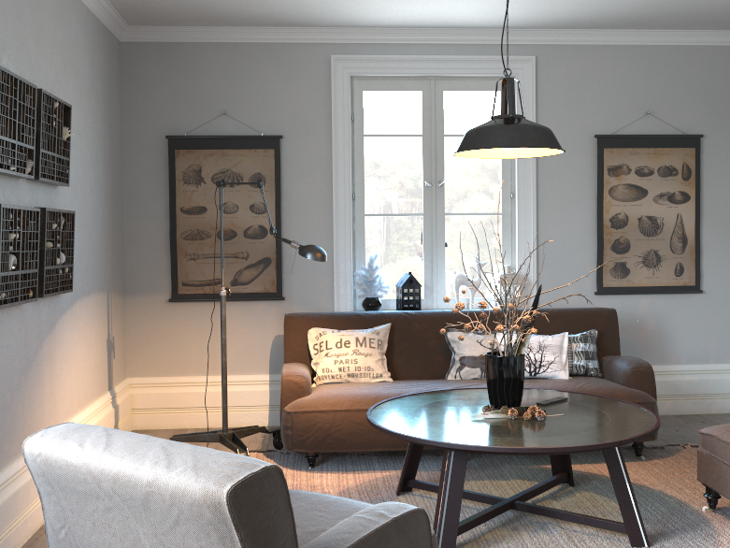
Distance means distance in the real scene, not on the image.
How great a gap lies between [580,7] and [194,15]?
2462mm

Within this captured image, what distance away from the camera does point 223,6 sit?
512cm

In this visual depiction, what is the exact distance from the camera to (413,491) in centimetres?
419

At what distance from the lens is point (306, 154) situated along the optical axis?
18.9 feet

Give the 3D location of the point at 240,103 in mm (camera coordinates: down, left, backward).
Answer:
(-1176, 857, -5708)

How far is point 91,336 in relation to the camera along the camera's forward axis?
15.9 ft

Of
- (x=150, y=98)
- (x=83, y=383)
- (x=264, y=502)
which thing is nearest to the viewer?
(x=264, y=502)

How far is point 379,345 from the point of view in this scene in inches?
199

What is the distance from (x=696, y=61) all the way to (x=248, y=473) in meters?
5.27

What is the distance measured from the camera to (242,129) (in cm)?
572

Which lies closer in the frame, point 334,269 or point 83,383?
point 83,383

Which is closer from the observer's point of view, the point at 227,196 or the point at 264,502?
the point at 264,502

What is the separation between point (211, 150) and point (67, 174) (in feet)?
5.09

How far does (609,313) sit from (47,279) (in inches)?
134

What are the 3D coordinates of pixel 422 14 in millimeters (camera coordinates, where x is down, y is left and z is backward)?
(-1681, -369, -5347)

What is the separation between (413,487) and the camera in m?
4.11

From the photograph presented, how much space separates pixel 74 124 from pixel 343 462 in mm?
2405

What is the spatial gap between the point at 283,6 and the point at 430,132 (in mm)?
1369

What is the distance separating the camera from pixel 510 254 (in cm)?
591

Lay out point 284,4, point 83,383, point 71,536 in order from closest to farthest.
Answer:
point 71,536 < point 83,383 < point 284,4

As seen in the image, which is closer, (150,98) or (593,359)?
(593,359)

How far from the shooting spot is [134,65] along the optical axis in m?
5.65

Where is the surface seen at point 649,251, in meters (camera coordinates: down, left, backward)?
(-0.16, -2.03, -5.90)
